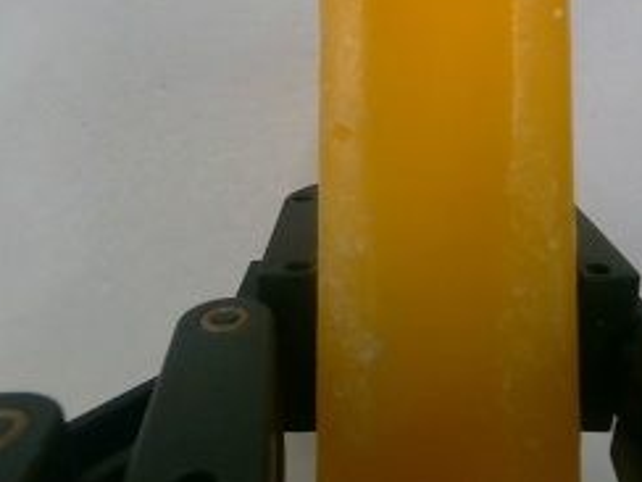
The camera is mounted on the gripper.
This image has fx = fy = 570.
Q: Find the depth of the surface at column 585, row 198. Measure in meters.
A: Close to 0.128m.
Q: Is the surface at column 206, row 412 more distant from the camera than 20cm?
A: No
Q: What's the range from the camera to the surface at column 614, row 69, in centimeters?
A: I'd say 12.9cm.
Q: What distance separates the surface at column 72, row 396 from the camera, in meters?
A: Approximately 0.133m.
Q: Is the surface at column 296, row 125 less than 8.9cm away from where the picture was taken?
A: No
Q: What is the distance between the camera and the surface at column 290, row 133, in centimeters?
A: 13.4cm.
